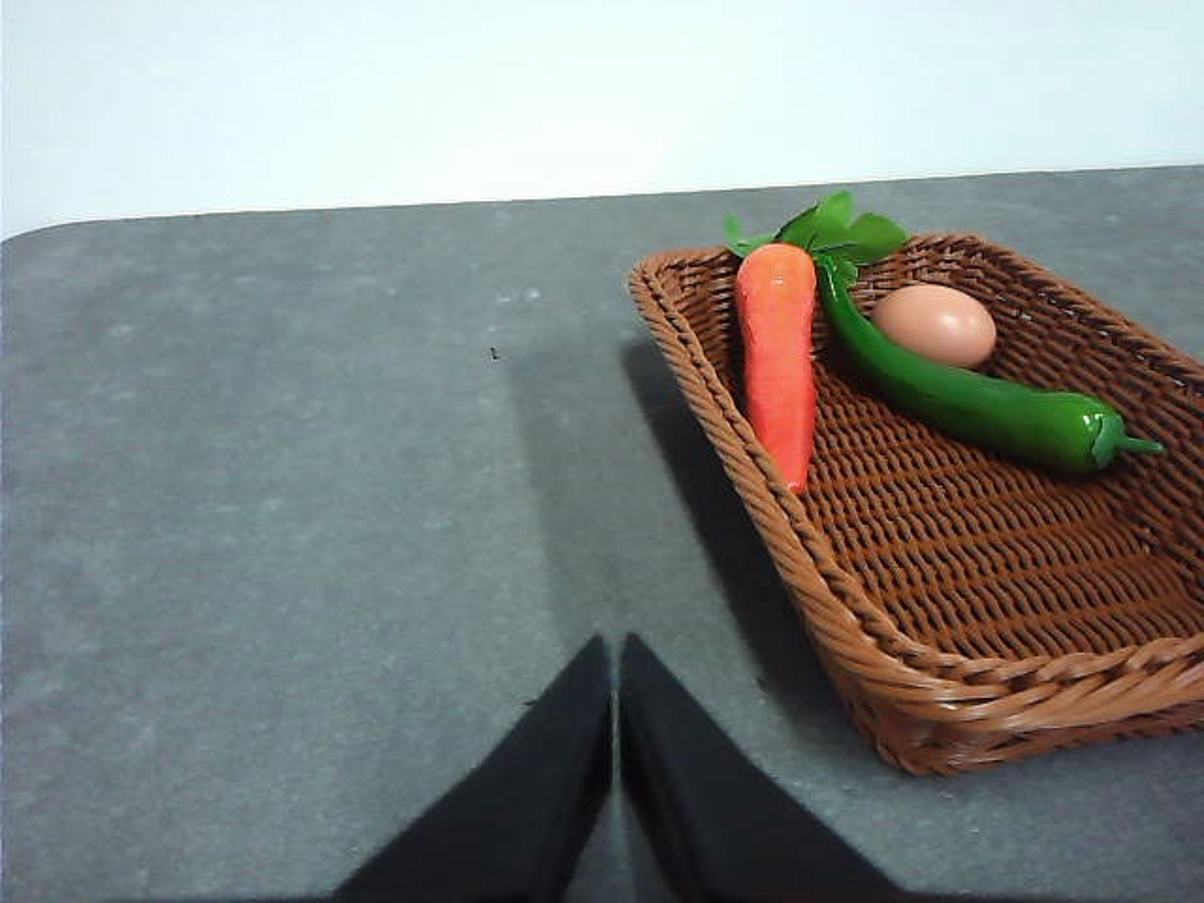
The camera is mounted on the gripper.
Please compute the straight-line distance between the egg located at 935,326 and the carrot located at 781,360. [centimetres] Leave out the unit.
9.1
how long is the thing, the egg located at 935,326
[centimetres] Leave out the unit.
5.5
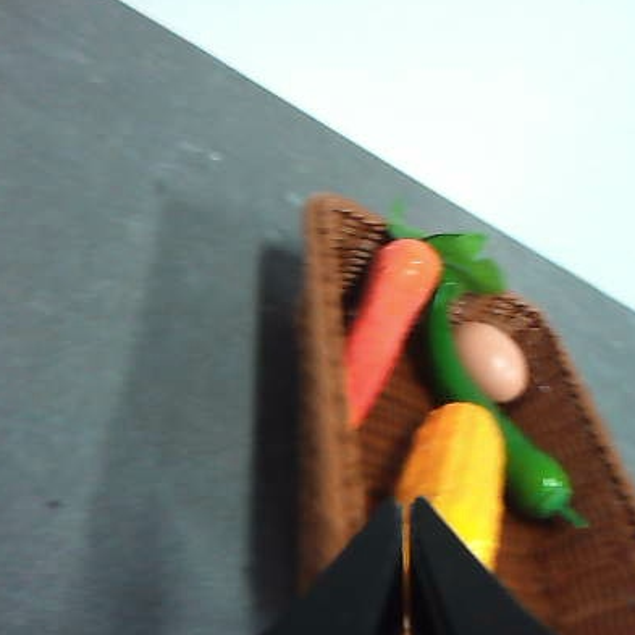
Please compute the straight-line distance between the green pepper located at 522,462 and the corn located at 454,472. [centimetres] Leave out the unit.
9.0
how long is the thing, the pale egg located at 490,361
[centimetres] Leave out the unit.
5.7
